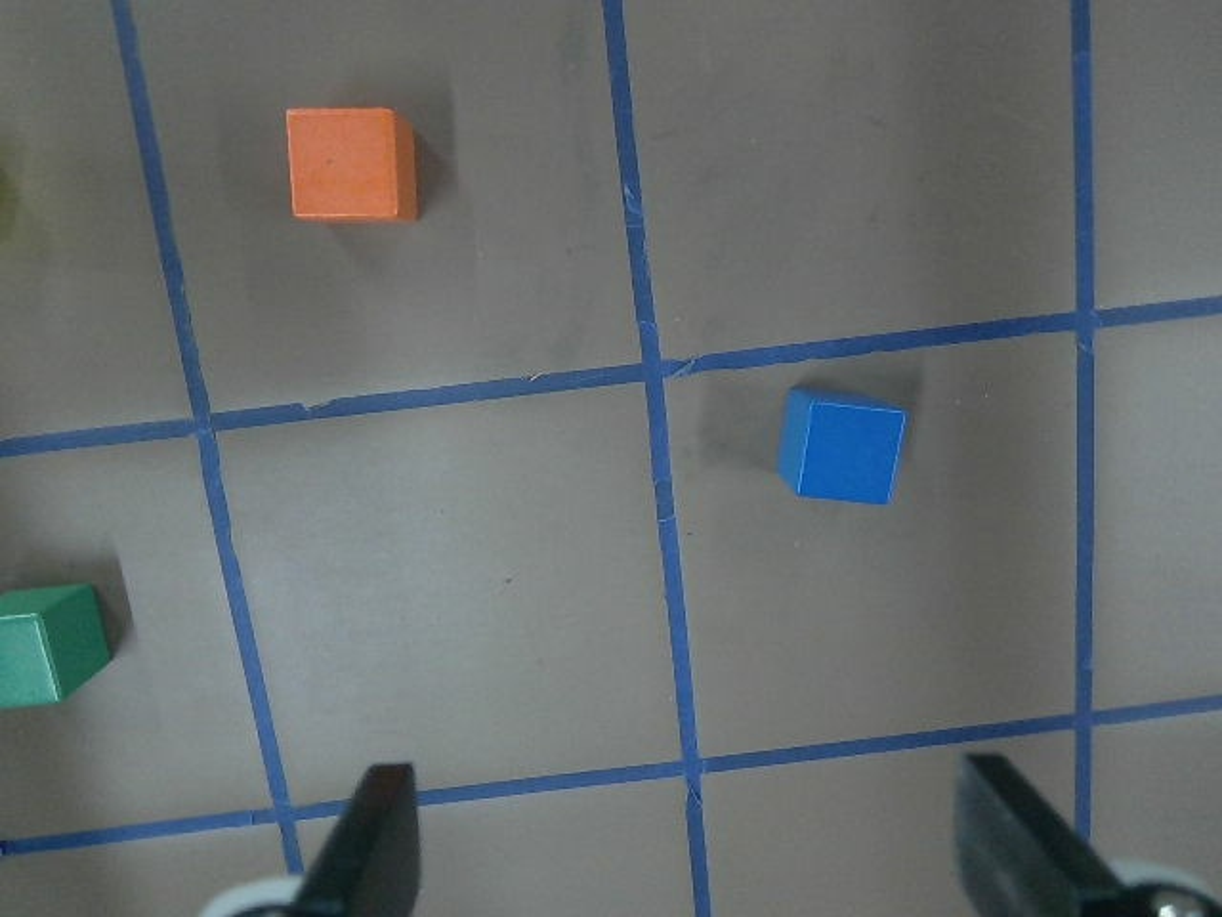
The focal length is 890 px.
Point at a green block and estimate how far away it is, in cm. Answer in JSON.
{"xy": [52, 639], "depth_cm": 46.2}
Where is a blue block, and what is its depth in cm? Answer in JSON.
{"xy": [842, 440], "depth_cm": 44.7}
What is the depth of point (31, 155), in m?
0.456
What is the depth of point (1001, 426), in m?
0.498
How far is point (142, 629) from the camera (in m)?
0.510
